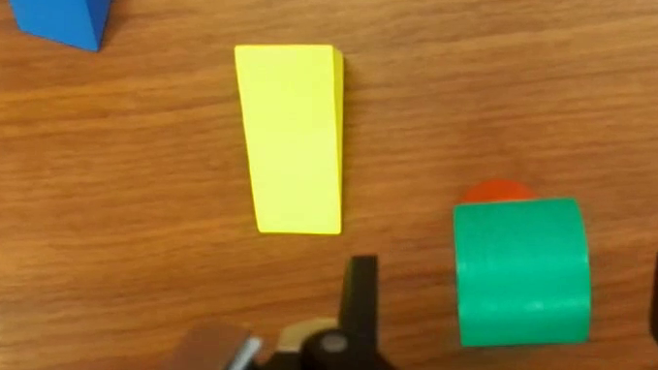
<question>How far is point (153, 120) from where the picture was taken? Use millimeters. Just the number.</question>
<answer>263</answer>
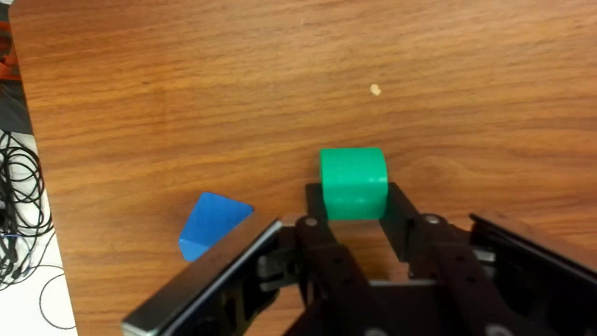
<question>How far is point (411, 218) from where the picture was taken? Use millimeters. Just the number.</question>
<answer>131</answer>
